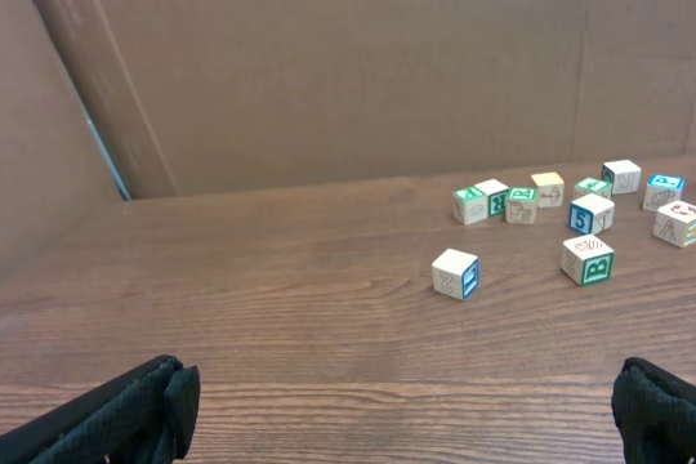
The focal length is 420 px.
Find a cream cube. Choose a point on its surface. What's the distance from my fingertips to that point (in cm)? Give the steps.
Where the fingertips would meet: at (386, 381), depth ≈ 9.5 cm
Cream cube: at (682, 219), depth ≈ 38.2 cm
Forward = object depth - fingertip depth = 38.2 - 9.5 = 28.7 cm
Right of the fingertips ≈ 27.0 cm
Down from the fingertips ≈ -4.6 cm
Straight-line distance = √(forward² + right² + down²) = √(28.7² + 27.0² + (-4.6)²) = 39.7 cm
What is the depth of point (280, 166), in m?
0.682
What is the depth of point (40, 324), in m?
0.425
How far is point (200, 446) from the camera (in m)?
0.277
